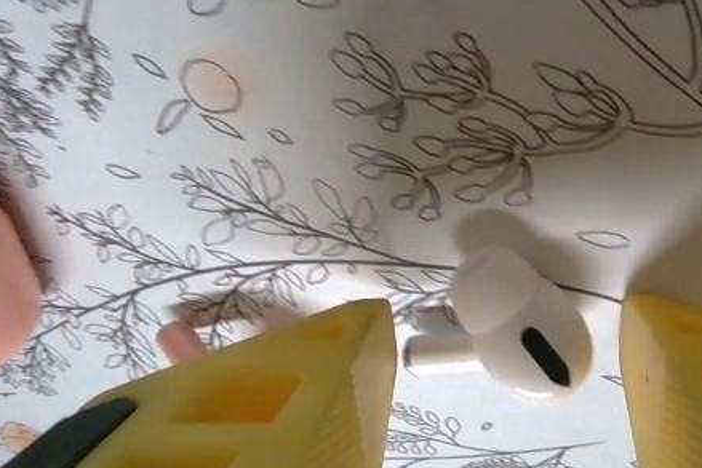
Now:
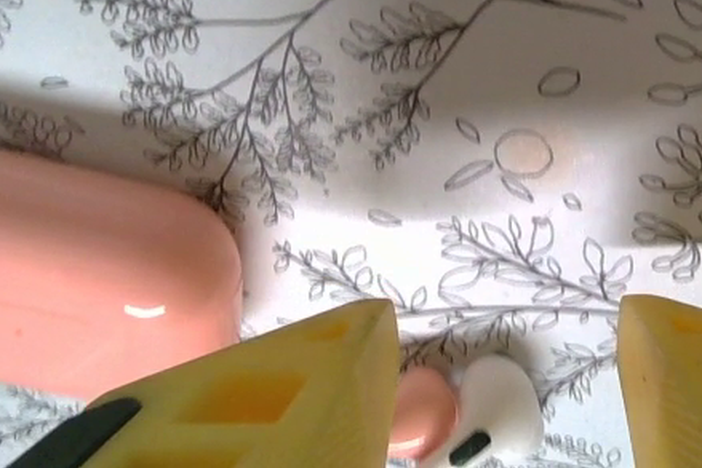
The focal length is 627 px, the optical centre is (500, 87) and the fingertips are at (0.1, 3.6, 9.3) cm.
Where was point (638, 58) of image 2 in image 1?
out of view
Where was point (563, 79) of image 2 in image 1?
out of view
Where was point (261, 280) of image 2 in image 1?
[51, 247]
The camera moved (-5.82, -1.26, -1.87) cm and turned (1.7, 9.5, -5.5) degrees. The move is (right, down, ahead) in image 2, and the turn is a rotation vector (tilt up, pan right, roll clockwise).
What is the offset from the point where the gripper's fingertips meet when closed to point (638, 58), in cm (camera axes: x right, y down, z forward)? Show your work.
Match in image 1: out of view, so can't triangulate
Depth ≈ 8.9 cm
Right of the camera = (x − centre x) × depth / focal length = (638 − 500) × 8.9 / 627 = 2.0 cm
Down from the camera = (y − centre y) × depth / focal length = (58 − 87) × 8.9 / 627 = -0.4 cm
From the fingertips = (right, down, depth) − fingertips = (2.0, -0.4, 8.9) − (0.1, 3.6, 9.3) = (1.9, -4.0, -0.4) cm
If I closed now, would that point be between the fingertips? no
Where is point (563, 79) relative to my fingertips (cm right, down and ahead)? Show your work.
Match in image 1: out of view, so can't triangulate
Depth ≈ 9.2 cm
Right of the camera = (x − centre x) × depth / focal length = (563 − 500) × 9.2 / 627 = 0.9 cm
Down from the camera = (y − centre y) × depth / focal length = (79 − 87) × 9.2 / 627 = -0.1 cm
From the fingertips = (right, down, depth) − fingertips = (0.9, -0.1, 9.2) − (0.1, 3.6, 9.3) = (0.8, -3.7, -0.1) cm
If I closed now, would that point be between the fingertips? no
